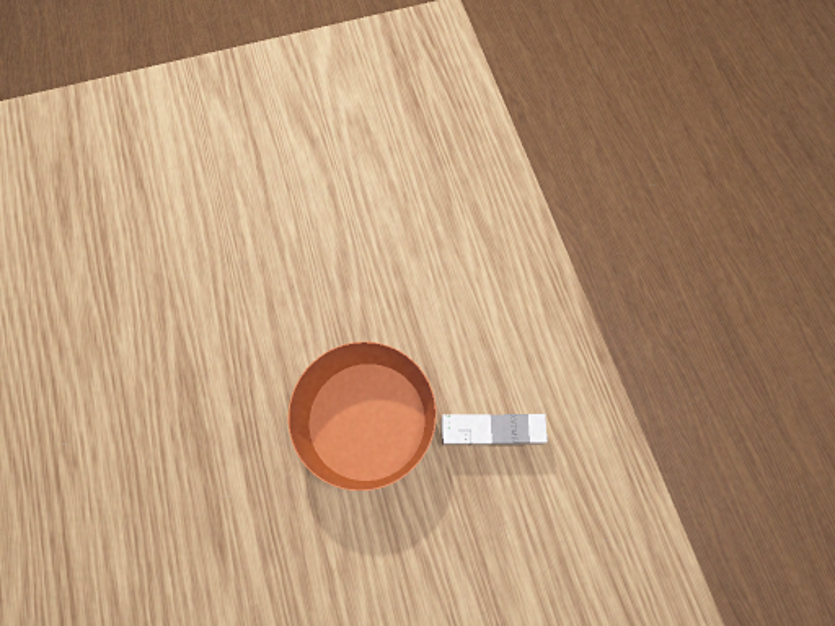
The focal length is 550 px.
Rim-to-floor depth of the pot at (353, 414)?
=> 6 cm
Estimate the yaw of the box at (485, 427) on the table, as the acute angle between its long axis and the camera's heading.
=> 88°
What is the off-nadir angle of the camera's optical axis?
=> 18°
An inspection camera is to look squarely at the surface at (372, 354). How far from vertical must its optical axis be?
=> 80°
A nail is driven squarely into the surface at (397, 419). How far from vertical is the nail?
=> 0°
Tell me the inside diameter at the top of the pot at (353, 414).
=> 15 cm
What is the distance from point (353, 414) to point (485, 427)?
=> 15 cm
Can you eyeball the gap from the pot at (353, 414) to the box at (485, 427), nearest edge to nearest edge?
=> 1 cm
